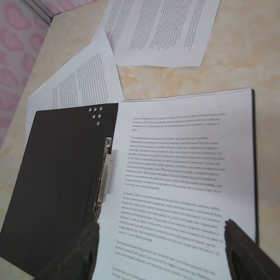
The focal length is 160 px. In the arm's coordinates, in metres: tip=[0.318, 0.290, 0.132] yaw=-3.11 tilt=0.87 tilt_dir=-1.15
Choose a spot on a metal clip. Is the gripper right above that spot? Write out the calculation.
Metal clip: at (104, 174)
Spot straight below the gripper: (197, 211)
Gap right in the image ≈ -0.142 m
Gap up in the image ≈ 0.048 m
Image right, in the arm's axes = (cos(yaw), sin(yaw)) = (cos(-3.11), sin(-3.11)) = (-1.000, -0.032)
Image up, in the arm's axes = (-sin(yaw), cos(yaw)) = (0.032, -1.000)
Move = gap right × image right + gap up × image up = -0.142 × (-1.000, -0.032) + 0.048 × (0.032, -1.000) = (0.144, -0.043) m
Goal = tip + move = (0.318, 0.290) + (0.144, -0.043) = (0.462, 0.247) m
Distance to move = √(0.144² + (-0.043)²) = 0.150 m
Lined up (within 0.02 m)? 0.150 ≥ 0.02, so no
